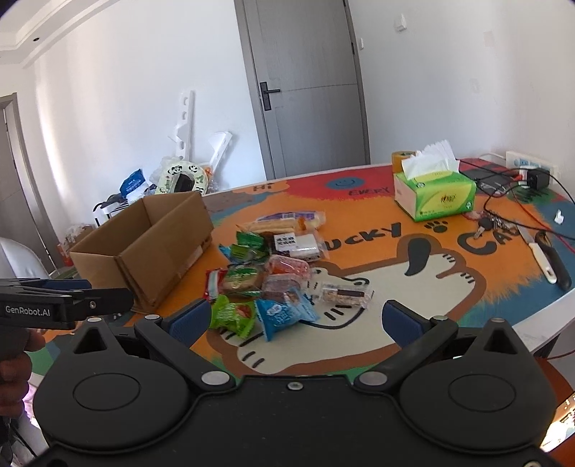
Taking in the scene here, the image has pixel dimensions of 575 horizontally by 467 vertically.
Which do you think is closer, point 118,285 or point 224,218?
point 118,285

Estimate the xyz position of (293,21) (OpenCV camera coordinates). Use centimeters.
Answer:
(-1.3, -165.9, 157.9)

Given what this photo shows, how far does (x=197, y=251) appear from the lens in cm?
42.7

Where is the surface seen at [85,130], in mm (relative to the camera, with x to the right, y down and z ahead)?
(-1928, -978, 1755)

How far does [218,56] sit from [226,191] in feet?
5.228

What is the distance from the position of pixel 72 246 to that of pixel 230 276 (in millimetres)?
2698

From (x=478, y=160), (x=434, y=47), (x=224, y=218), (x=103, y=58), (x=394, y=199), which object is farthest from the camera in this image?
(x=103, y=58)

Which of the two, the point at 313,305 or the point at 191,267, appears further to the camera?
the point at 191,267

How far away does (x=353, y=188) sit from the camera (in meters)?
0.606

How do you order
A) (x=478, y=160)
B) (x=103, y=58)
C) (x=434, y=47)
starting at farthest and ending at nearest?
(x=103, y=58) → (x=434, y=47) → (x=478, y=160)

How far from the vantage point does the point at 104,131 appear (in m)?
1.797

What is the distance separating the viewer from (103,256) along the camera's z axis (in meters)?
0.275

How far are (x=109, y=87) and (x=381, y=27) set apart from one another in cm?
215.6

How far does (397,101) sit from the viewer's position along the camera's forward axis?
1.357 metres

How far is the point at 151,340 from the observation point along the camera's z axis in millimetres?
70

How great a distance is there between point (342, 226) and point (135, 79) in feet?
7.299

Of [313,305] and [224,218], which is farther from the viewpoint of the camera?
[224,218]

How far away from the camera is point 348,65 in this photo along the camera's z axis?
5.837 feet

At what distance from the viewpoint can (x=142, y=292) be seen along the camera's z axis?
30.0 cm

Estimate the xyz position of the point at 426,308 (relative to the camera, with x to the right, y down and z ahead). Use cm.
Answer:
(14.6, 7.9, 26.6)

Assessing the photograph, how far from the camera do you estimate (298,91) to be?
186.2 centimetres

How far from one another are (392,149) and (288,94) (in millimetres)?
900

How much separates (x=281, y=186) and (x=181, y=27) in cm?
191.8
